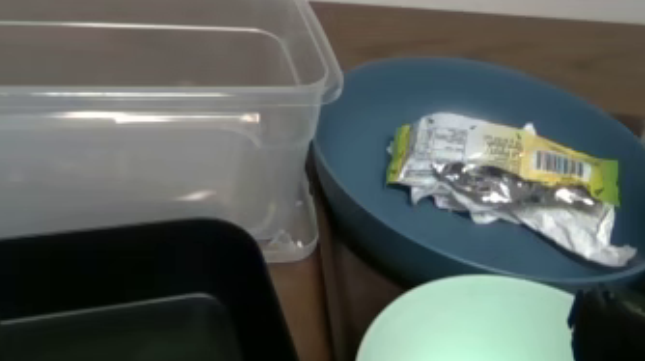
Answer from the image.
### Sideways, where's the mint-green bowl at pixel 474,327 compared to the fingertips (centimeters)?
Right 8.1 cm

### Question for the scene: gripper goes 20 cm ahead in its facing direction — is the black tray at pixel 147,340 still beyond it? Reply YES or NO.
NO

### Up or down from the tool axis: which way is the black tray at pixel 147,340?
Down

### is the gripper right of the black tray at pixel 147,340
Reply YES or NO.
YES

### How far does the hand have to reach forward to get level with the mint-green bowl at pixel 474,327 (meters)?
0.124 m

